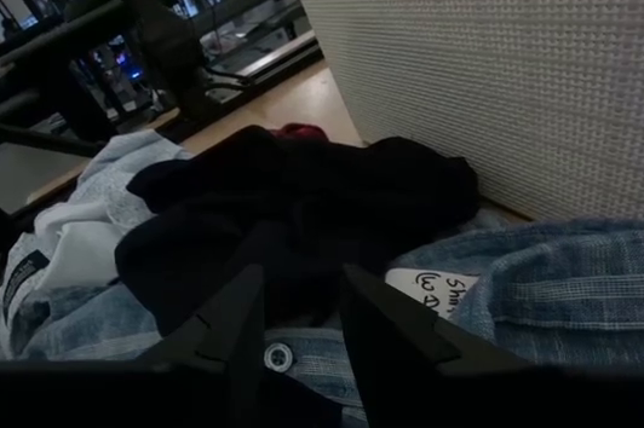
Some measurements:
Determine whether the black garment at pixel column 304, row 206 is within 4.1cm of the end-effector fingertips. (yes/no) No.
